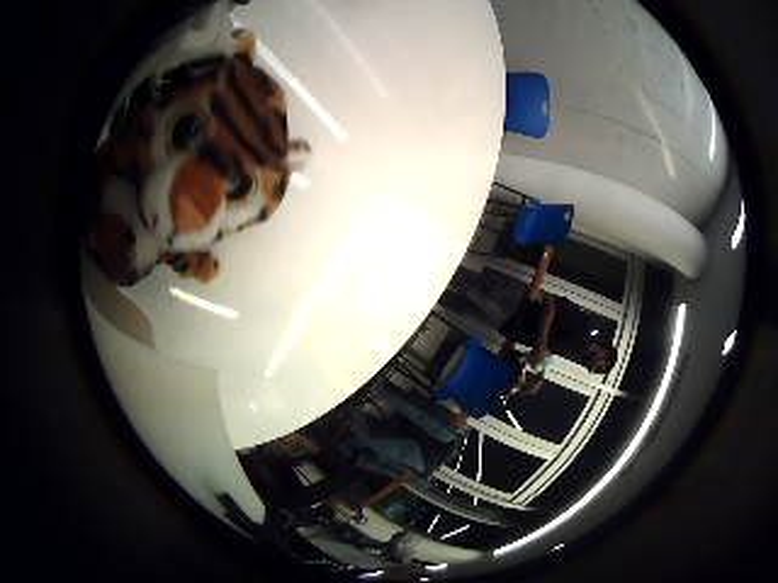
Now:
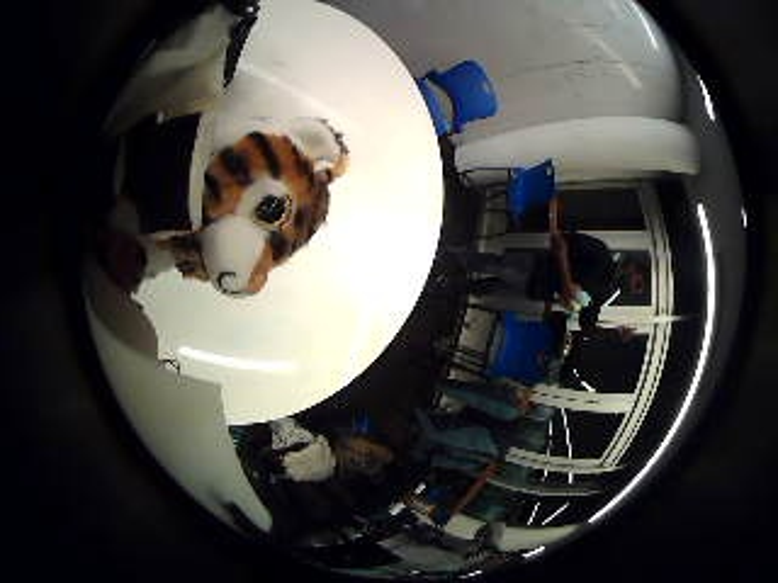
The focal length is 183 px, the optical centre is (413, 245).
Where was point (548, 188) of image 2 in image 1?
[561, 232]
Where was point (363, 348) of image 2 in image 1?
[329, 394]
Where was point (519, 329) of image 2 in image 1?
[480, 358]
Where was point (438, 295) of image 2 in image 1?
hidden
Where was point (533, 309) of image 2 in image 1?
[493, 337]
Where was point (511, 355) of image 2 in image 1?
[464, 381]
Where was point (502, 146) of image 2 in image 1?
[526, 171]
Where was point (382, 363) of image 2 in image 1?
hidden
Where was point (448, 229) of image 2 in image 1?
hidden
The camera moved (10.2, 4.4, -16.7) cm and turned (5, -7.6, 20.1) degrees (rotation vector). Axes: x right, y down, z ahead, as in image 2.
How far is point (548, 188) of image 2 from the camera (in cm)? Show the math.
Match in image 1: (561, 232)
Lens distortion: too large to triangulate
Depth ≈ 114.0 cm
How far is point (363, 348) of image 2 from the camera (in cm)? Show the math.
Match in image 1: (329, 394)
Lens distortion: too large to triangulate
Depth ≈ 37.4 cm
